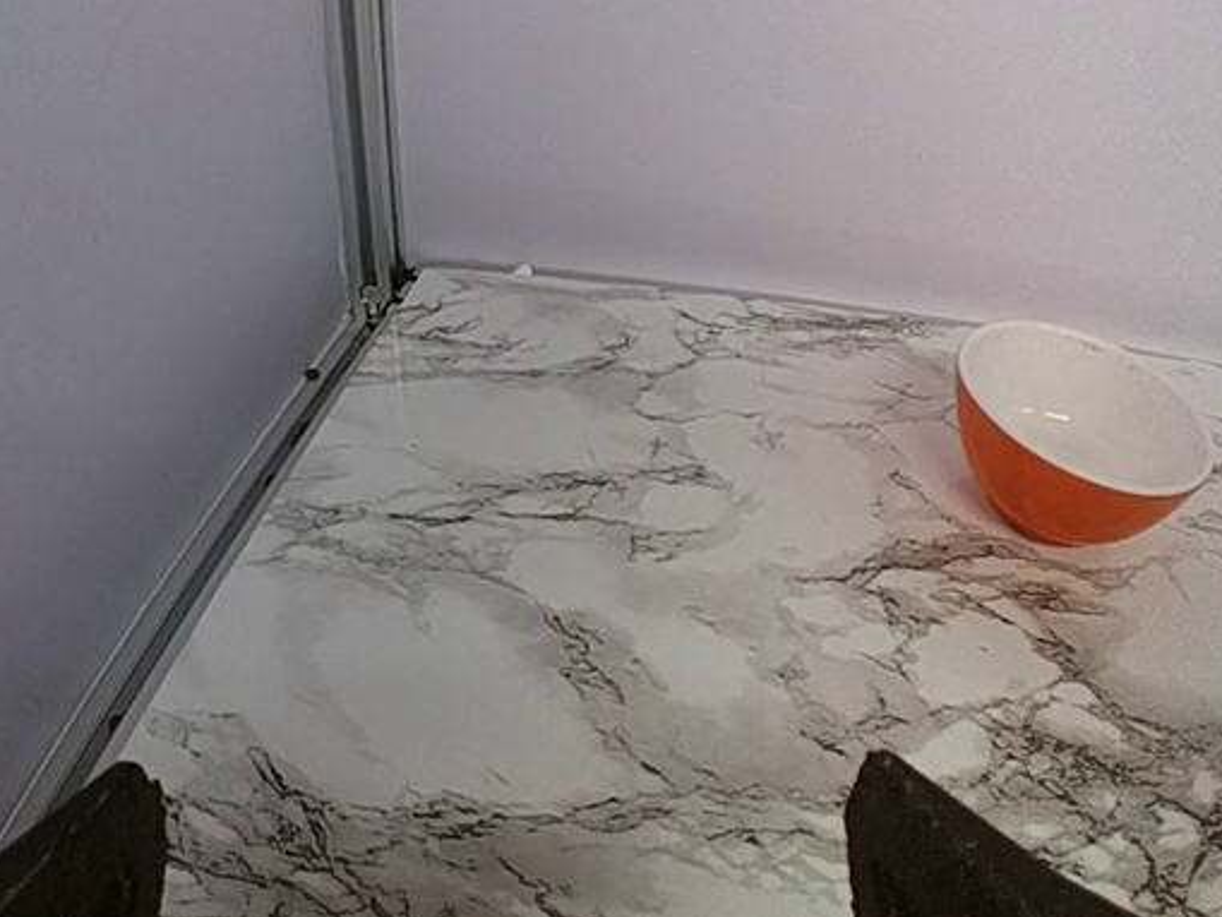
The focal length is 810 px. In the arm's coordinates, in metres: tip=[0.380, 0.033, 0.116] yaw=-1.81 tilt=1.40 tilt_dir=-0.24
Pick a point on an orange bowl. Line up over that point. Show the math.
Orange bowl: at (1086, 447)
Where the gripper would land: below the image
Error right in the image ≈ 0.249 m
Error up in the image ≈ 0.173 m
Image right, in the arm's axes = (cos(yaw), sin(yaw)) = (cos(-1.81), sin(-1.81)) = (-0.237, -0.972)
Image up, in the arm's axes = (-sin(yaw), cos(yaw)) = (0.972, -0.237)
Move = error right · image right + error up · image up = 0.249 · (-0.237, -0.972) + 0.173 · (0.972, -0.237) = (0.109, -0.283) m
Target = tip + move = (0.380, 0.033) + (0.109, -0.283) = (0.489, -0.250) m
Length of the move = √(0.109² + (-0.283)²) = 0.303 m
Lined up already (within 0.02 m)? 0.303 ≥ 0.02, so no
